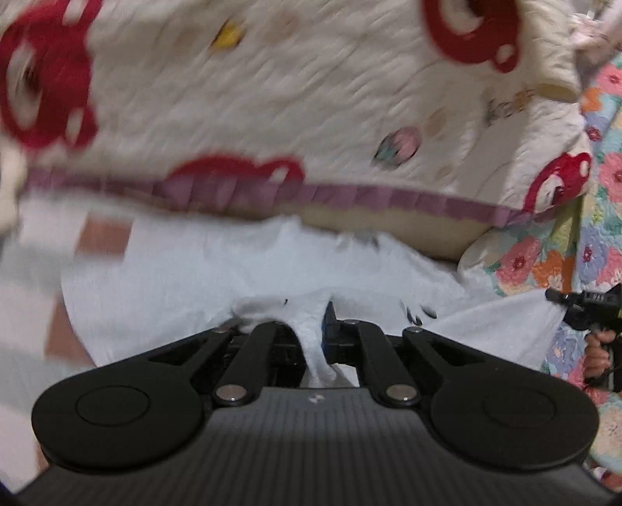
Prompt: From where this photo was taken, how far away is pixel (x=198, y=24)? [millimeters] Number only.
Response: 238

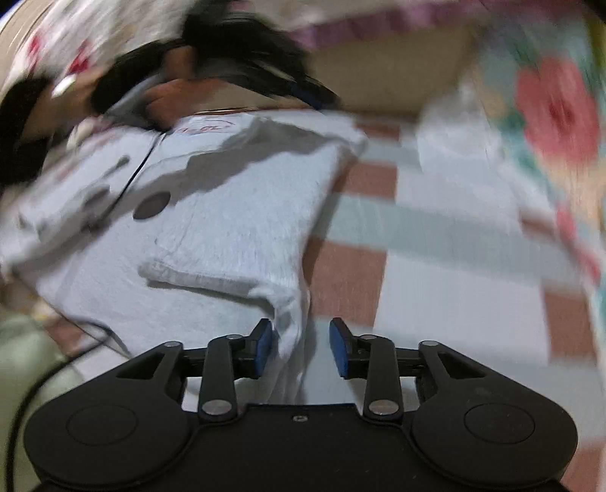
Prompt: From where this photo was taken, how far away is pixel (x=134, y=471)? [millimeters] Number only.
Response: 33

